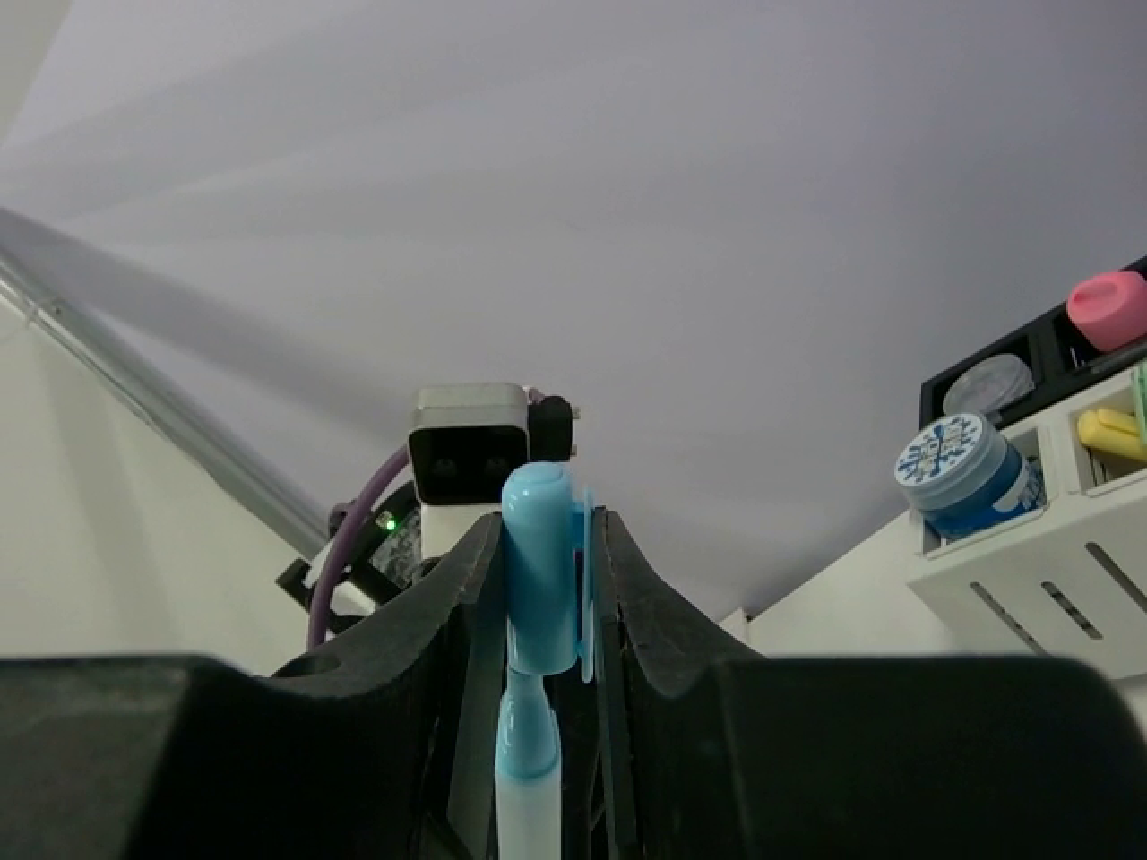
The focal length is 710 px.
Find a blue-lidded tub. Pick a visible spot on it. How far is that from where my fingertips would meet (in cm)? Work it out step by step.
Where the fingertips would meet: at (552, 527), depth ≈ 14.9 cm
Blue-lidded tub: at (961, 473), depth ≈ 39.0 cm
Forward = object depth - fingertip depth = 39.0 - 14.9 = 24.1 cm
Right of the fingertips ≈ 21.8 cm
Down from the fingertips ≈ 0.2 cm
Distance = √(forward² + right² + down²) = √(24.1² + 21.8² + 0.2²) = 32.5 cm
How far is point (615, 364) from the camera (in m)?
0.704
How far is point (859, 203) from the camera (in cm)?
61.5
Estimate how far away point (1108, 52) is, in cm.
54.7
